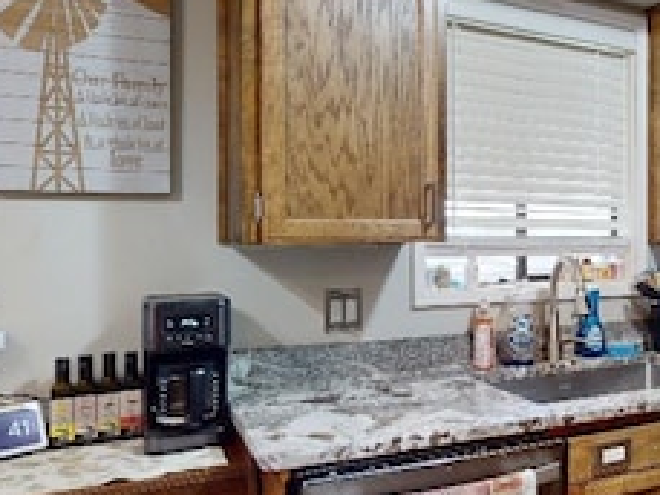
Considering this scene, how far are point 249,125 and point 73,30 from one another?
0.56m

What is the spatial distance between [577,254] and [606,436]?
1.04 m

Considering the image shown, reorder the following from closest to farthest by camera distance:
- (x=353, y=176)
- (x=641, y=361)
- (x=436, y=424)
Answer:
(x=436, y=424) < (x=353, y=176) < (x=641, y=361)

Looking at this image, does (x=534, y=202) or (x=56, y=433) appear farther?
(x=534, y=202)

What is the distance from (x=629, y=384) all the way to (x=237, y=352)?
131 cm

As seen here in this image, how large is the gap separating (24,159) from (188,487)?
3.14ft

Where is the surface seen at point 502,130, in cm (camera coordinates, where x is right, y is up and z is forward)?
(63, 41, 267)

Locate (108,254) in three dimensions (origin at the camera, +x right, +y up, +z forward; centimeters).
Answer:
(-56, -3, 221)

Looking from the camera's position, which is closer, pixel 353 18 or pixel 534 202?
pixel 353 18

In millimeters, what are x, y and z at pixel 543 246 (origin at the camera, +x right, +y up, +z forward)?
(790, 5, 2693)

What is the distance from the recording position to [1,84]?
7.05ft

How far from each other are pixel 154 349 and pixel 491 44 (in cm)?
156

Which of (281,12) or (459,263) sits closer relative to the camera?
(281,12)

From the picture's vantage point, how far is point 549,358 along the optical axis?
8.30 feet

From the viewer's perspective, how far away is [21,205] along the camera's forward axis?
7.11ft

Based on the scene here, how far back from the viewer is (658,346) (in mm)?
2654

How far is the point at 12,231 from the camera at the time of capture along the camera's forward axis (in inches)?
85.0

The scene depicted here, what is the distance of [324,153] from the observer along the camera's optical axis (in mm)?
2006

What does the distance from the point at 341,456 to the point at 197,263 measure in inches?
33.7

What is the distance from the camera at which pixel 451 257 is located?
255cm

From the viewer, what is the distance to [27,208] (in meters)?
2.17

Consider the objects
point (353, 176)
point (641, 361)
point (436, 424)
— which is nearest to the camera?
point (436, 424)

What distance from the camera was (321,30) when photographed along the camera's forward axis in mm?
2022
